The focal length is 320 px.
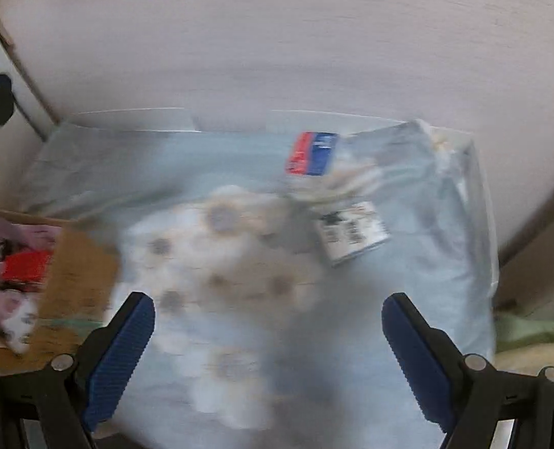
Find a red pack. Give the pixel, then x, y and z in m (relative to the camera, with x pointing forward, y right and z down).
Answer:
[29,264], at (0.270, -0.283, 0.050)

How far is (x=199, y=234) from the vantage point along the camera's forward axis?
33.9 centimetres

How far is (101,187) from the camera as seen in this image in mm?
392

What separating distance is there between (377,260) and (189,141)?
0.297 metres

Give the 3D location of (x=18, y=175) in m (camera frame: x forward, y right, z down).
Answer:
(0.434, -0.492, -0.088)

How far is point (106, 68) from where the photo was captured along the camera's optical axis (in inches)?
14.34

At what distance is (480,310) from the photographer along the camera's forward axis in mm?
264

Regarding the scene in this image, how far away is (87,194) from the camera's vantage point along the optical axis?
38.9 cm

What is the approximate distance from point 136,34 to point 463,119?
421mm

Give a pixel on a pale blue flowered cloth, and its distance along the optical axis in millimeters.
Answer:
[419, 231], 314 millimeters

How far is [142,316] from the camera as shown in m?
0.102

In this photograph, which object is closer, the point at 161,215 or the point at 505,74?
the point at 505,74

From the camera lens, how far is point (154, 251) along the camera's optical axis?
1.091 ft

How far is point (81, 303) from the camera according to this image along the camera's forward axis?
0.852 ft

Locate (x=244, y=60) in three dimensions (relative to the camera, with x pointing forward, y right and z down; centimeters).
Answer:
(33.0, -3.8, -19.5)

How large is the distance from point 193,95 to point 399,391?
0.440 meters

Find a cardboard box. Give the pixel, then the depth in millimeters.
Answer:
(72, 272), 251 millimeters

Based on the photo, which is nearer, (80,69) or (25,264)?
(25,264)

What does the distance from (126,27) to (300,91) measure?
0.245 metres
